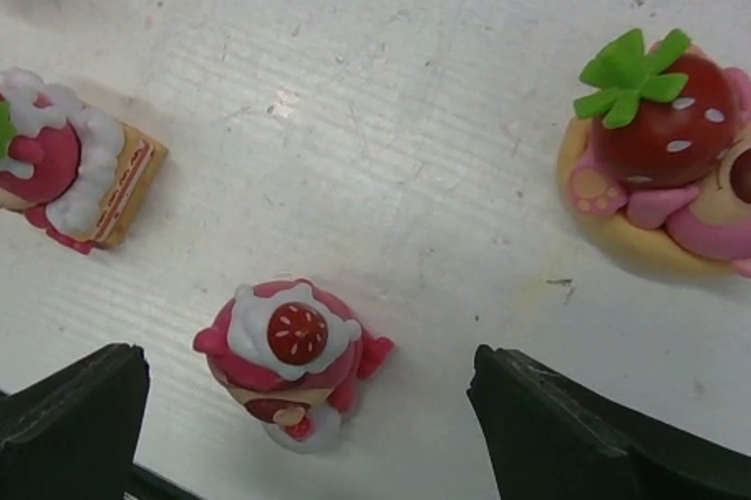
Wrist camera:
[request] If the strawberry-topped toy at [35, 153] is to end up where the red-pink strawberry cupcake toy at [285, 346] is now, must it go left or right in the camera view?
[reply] right
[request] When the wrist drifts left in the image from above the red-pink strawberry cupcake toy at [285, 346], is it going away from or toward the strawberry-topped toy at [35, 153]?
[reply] toward
